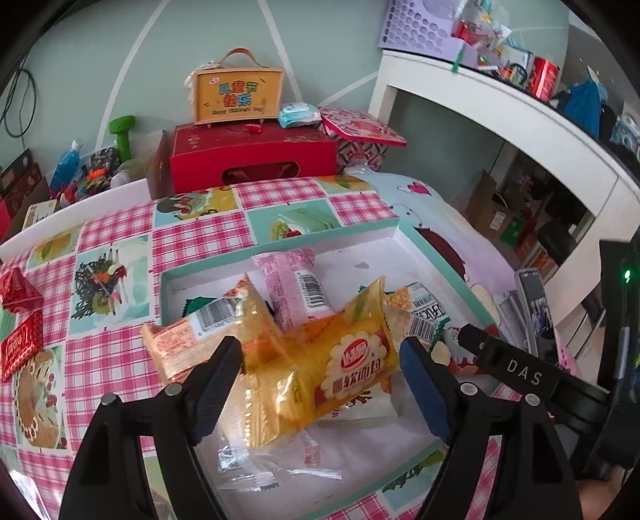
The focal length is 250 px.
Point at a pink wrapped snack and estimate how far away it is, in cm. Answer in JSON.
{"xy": [294, 288], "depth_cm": 19.6}
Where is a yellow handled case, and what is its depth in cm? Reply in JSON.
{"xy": [238, 96], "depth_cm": 42.1}
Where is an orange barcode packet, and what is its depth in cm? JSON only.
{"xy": [200, 332], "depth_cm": 13.7}
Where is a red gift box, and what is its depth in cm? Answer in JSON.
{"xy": [252, 156], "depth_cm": 40.5}
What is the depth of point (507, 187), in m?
1.313
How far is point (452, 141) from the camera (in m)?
0.932
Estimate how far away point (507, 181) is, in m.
1.304
